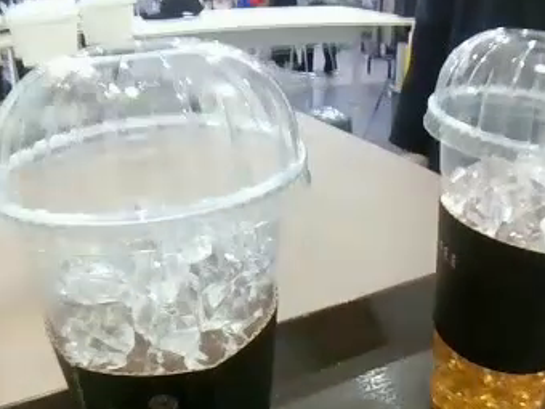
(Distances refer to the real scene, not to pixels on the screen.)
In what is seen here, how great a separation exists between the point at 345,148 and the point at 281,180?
1.724 feet

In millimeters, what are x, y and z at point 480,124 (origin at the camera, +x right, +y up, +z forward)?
(72, 29, 194)

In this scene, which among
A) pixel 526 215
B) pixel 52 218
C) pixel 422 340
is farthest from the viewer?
pixel 422 340

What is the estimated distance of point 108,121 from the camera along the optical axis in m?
0.131

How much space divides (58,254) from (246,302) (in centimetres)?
5.0

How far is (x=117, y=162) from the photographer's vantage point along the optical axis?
0.429ft

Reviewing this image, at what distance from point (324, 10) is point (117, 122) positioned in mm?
2632

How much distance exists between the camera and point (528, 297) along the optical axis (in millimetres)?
199

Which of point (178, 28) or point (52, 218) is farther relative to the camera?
point (178, 28)

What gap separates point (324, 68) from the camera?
5580mm

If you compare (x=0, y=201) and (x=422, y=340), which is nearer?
(x=0, y=201)

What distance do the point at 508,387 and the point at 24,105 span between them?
0.214 meters

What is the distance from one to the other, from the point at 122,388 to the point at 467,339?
0.145m

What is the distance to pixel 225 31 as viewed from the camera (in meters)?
2.067

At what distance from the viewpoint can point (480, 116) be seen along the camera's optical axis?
195mm

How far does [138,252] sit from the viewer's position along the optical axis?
132mm

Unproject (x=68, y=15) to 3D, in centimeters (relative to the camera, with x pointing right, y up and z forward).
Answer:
(-25.4, 24.6, 68.2)

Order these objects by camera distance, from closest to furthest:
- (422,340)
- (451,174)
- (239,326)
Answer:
(239,326) → (451,174) → (422,340)

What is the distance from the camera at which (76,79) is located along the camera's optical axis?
131 mm

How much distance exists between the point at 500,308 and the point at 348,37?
2.298 meters

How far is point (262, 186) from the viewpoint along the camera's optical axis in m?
0.139

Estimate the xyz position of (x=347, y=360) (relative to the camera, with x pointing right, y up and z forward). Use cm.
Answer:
(4.1, -8.4, 30.6)

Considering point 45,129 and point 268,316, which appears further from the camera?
point 268,316
